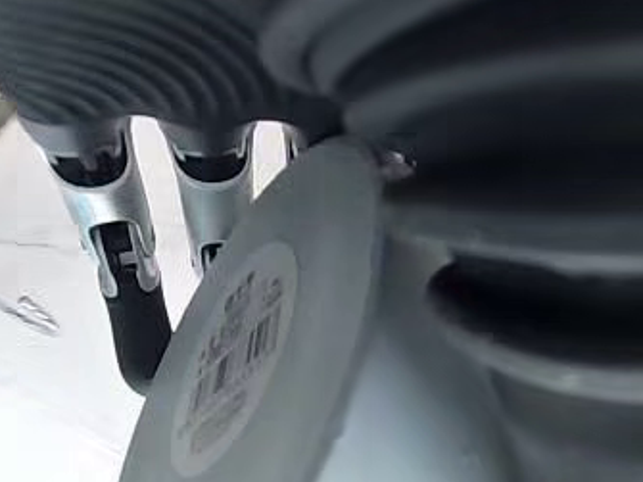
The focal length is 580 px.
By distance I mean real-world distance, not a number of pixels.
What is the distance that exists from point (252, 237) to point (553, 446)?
75 millimetres

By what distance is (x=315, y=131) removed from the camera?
0.11 meters

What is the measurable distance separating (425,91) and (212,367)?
0.227 ft

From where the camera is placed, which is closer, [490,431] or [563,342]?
[563,342]

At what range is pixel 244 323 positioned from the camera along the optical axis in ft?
0.33

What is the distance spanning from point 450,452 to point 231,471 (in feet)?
0.10

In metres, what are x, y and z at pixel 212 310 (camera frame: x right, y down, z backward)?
(-0.022, 0.014, -0.120)

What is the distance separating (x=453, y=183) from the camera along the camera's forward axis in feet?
0.19

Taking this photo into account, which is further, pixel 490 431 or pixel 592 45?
pixel 490 431

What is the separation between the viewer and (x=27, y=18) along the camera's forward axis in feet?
0.30

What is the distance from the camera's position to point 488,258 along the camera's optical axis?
0.06 meters

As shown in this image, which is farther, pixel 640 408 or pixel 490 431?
pixel 490 431

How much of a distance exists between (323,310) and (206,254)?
0.307ft

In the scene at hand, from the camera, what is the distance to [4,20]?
0.09 m

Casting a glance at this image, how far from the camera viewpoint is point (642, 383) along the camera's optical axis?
47mm

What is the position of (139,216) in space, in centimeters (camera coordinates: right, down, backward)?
(-4.5, -0.6, -14.8)

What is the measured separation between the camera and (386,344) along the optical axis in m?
0.07

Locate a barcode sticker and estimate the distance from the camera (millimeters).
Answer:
[231,361], 98 millimeters
